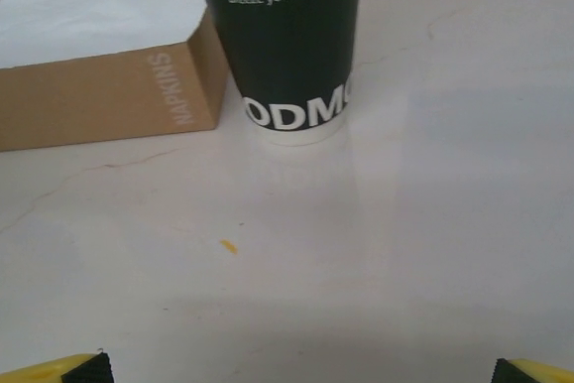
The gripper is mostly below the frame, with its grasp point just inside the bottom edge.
Prompt: side-to-side offset of the brown napkin box at [89, 93] from fingertips
(in m)
Response: left 0.128 metres

Prompt: How much do I need to move up or down, in my own frame, to center the gripper on the brown napkin box at [89, 93] (m)?
Response: up 0.045 metres

